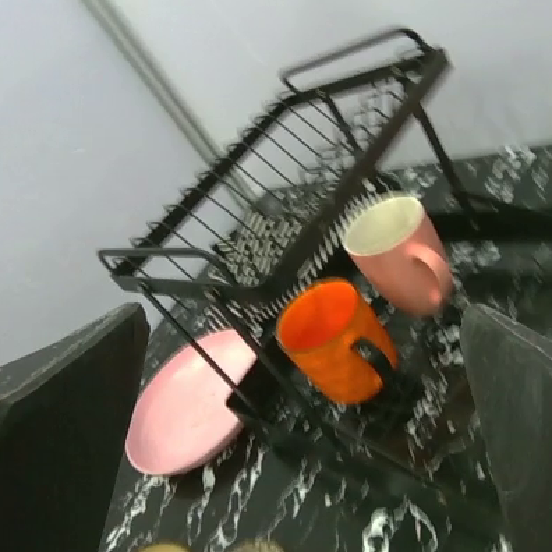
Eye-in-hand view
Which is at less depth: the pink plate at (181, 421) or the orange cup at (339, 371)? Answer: orange cup
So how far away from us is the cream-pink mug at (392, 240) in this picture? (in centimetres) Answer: 50.0
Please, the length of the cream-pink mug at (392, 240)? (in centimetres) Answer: 12.1
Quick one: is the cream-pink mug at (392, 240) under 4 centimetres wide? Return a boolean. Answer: false
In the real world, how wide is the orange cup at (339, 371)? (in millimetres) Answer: 111
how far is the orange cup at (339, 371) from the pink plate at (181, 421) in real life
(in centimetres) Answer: 27.4
